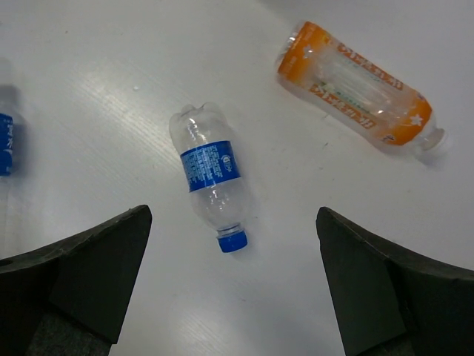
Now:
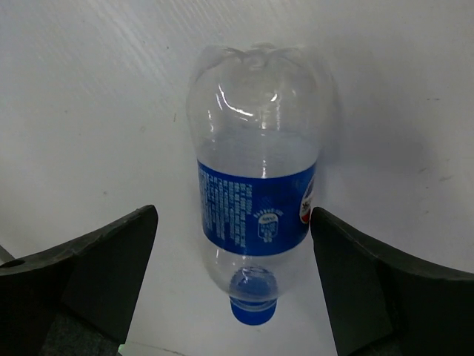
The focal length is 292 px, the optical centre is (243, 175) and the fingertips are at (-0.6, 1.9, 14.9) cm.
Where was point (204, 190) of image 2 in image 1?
[191, 167]
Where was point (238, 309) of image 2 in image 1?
[223, 240]
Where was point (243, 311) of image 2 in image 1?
[227, 238]
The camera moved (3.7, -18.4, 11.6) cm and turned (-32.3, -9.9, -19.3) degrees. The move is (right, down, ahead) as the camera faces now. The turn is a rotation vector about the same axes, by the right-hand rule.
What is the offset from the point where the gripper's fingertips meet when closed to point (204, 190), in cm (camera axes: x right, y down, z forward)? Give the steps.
Match in image 1: (191, 167)
Lens distortion: small
Without the rotation = (191, 167) rotated by (32.3, 9.9, 19.3) degrees = (276, -29)
Shift in y = -29 - 190 = -219 px
Pixels from centre = -29 - 175 = -204 px
Depth = (focal length * move down - pixels from centre * move ahead) / shift = (292 * (-18.4) - (-204) * 11.6) / (-219) = (-5372.8 - (-2366.4)) / (-219) = -3006.4 / (-219) = 13.7 cm
Right of the camera = (x - centre x) * depth / focal length = (204 - 243) * 13.7 / 292 = -1.8 cm
Down from the camera = (y - centre y) * depth / focal length = (190 - 175) * 13.7 / 292 = 0.7 cm
Offset = (right, down, depth) - fingertips = (-1.8, 0.7, 13.7) - (-0.6, 1.9, 14.9) = (-1.2, -1.2, -1.2) cm
Would the fingertips close on that exact spot? maybe
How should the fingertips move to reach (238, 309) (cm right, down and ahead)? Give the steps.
Match in image 1: (223, 240)
Lens distortion: small
Without the rotation = (223, 240) rotated by (32.3, 9.9, 19.3) degrees = (282, 71)
Shift in y = 71 - 309 = -238 px
Pixels from centre = 71 - 175 = -104 px
Depth = (focal length * move down - pixels from centre * move ahead) / shift = (292 * (-18.4) - (-104) * 11.6) / (-238) = (-5372.8 - (-1206.4)) / (-238) = -4166.4 / (-238) = 17.5 cm
Right of the camera = (x - centre x) * depth / focal length = (238 - 243) * 17.5 / 292 = -0.3 cm
Down from the camera = (y - centre y) * depth / focal length = (309 - 175) * 17.5 / 292 = 8.0 cm
Offset = (right, down, depth) - fingertips = (-0.3, 8.0, 17.5) - (-0.6, 1.9, 14.9) = (0.3, 6.1, 2.6) cm
Would the fingertips close on that exact spot? no
